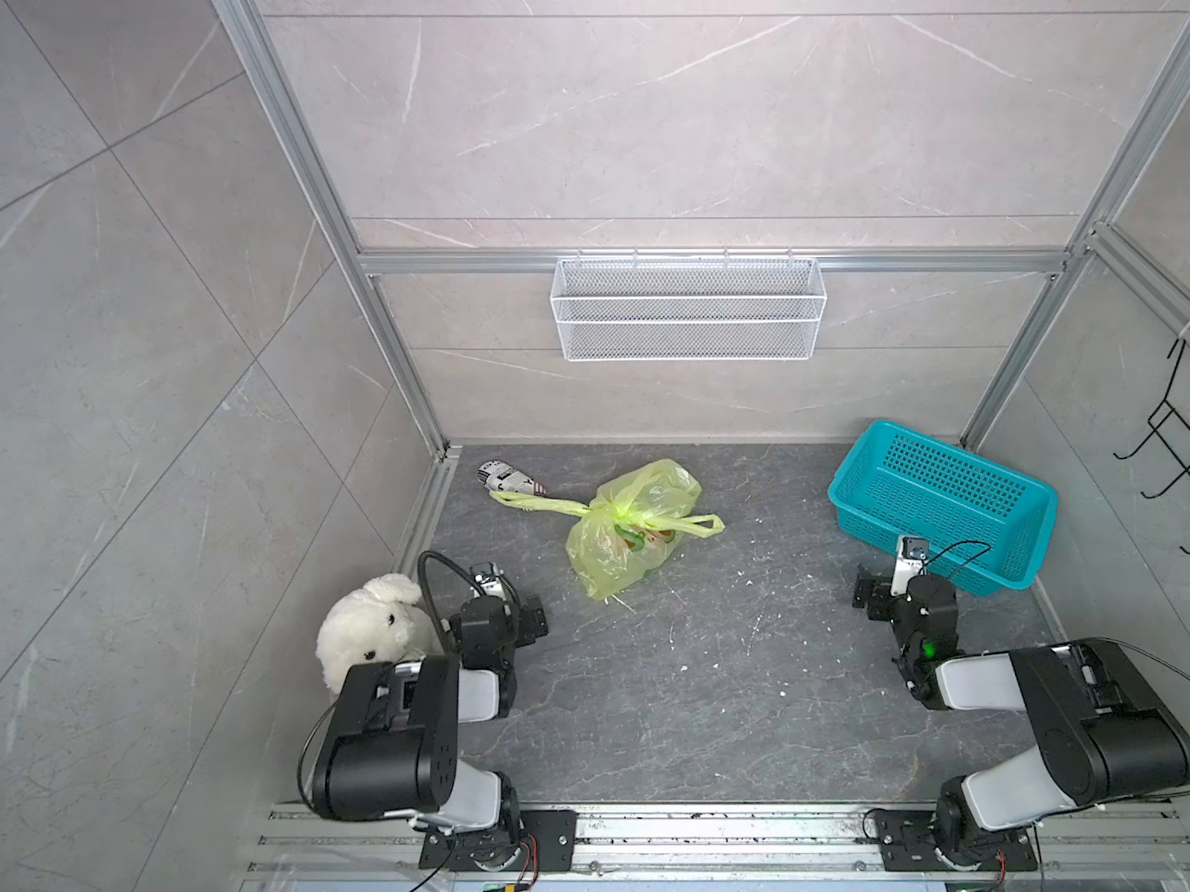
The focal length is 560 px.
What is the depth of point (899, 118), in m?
0.785
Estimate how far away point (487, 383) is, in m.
1.151
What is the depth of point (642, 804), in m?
0.787
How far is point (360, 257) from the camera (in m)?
0.920
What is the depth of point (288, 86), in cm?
75.7
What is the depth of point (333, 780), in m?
0.438
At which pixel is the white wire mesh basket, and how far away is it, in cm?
(757, 314), 90.0 cm
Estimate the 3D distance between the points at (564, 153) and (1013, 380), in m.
0.923
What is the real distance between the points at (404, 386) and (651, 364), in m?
0.492
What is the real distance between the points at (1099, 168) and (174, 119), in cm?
121.2
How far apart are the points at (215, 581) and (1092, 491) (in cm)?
130.1
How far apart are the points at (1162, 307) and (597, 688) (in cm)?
97.4
